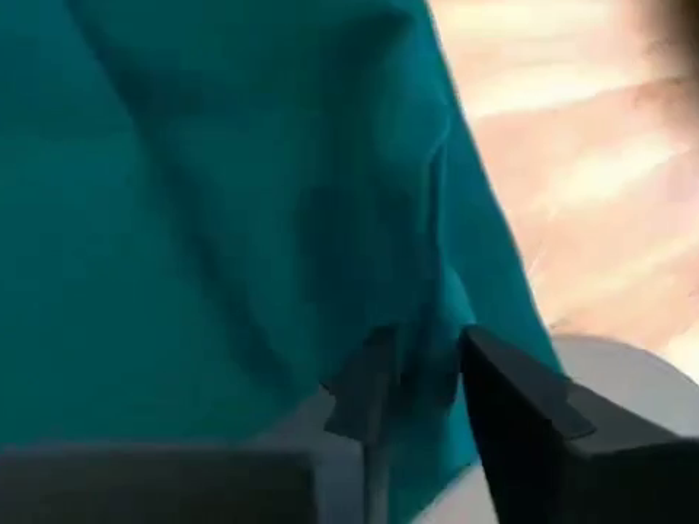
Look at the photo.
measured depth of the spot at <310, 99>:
0.153 meters
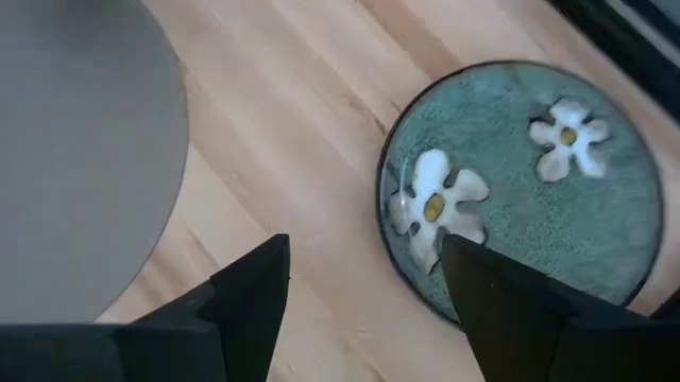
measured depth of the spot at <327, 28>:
0.299 meters
